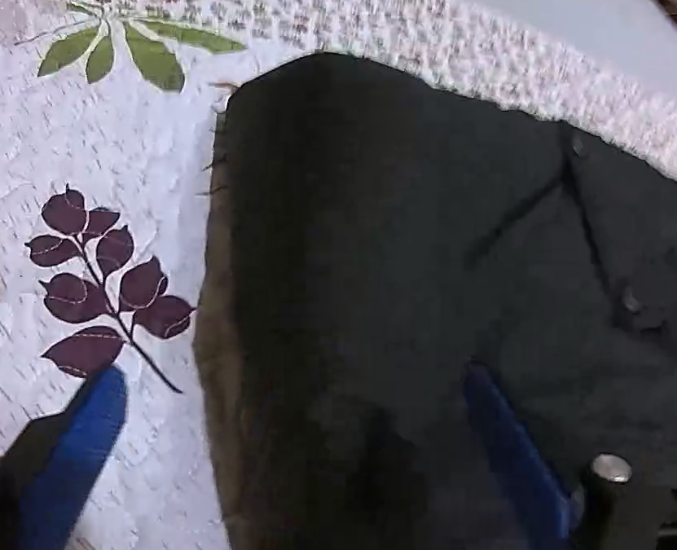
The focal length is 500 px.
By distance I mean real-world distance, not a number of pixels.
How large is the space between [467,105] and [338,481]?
186mm

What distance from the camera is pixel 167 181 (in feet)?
0.745

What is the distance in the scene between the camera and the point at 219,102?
0.881 feet

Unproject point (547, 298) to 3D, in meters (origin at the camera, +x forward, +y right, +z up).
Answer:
(0.202, 0.090, -0.011)

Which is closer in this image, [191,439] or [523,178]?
[191,439]

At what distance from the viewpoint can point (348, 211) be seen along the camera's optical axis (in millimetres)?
200

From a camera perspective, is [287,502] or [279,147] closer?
[287,502]

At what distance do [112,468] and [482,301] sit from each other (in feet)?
0.504

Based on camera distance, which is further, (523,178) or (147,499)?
(523,178)

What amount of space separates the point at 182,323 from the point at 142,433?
4.9 centimetres

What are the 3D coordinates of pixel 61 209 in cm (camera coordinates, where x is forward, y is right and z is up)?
(19.5, -12.1, 2.7)

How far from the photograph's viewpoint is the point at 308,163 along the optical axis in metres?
0.213

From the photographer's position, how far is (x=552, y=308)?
0.201 metres

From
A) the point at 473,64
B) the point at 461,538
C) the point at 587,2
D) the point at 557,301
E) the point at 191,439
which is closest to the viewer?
the point at 461,538

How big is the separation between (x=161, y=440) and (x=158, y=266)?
75 millimetres

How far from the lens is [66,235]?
0.190 m

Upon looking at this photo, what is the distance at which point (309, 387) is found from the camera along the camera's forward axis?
166mm

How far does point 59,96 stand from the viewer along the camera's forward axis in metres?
0.224

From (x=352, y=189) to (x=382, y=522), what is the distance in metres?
0.129

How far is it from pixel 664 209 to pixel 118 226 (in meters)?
0.315

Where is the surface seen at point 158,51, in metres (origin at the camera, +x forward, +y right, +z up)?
(0.271, -0.109, 0.136)

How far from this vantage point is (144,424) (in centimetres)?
16.4

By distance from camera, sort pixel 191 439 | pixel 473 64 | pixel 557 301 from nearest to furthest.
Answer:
pixel 191 439 < pixel 557 301 < pixel 473 64
